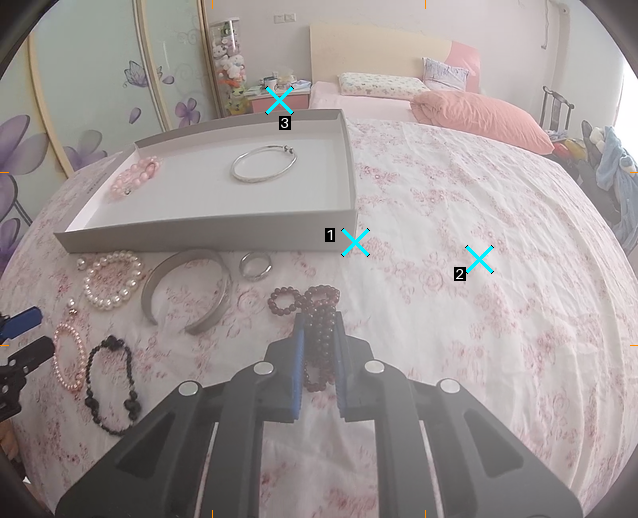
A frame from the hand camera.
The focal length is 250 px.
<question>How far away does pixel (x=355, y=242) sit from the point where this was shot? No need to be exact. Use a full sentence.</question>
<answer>The estimated depth of pixel (x=355, y=242) from the camera is 17 centimeters.</answer>
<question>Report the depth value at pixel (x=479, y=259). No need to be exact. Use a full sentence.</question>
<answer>The camera sees pixel (x=479, y=259) at a depth of 15 centimeters.</answer>
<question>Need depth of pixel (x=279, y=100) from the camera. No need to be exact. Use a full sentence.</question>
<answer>The photo places pixel (x=279, y=100) at a depth of 156 centimeters.</answer>
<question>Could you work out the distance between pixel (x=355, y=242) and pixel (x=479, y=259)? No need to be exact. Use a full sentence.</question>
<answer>The direct distance between pixel (x=355, y=242) and pixel (x=479, y=259) works out to 9 centimeters.</answer>
